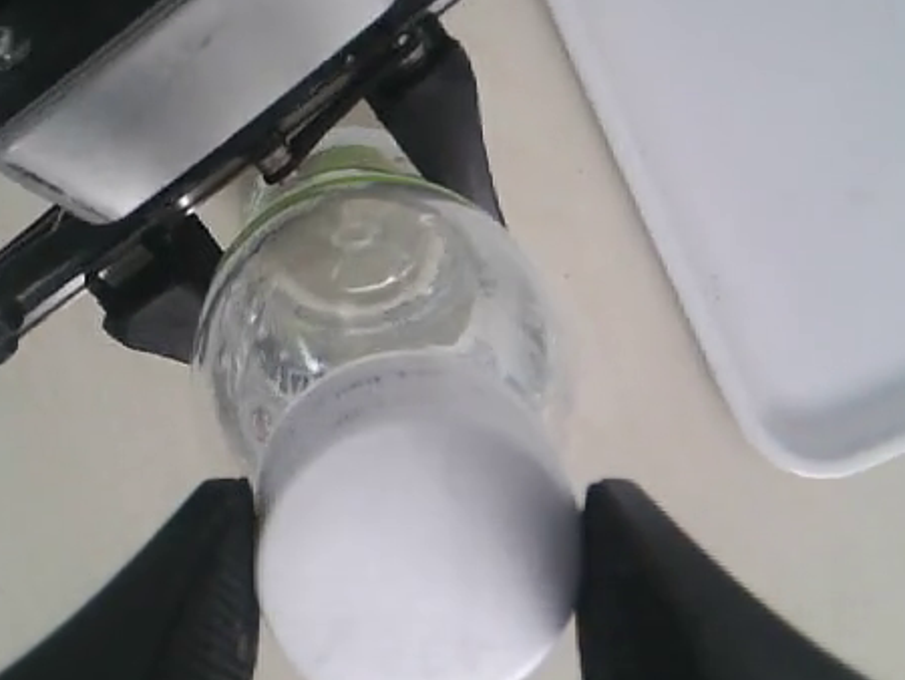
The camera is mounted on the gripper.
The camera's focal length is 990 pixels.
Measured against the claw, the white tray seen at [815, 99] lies right.
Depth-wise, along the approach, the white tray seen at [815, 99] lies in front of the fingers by 0.241 metres.
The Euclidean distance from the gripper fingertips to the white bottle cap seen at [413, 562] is 0.026 metres.
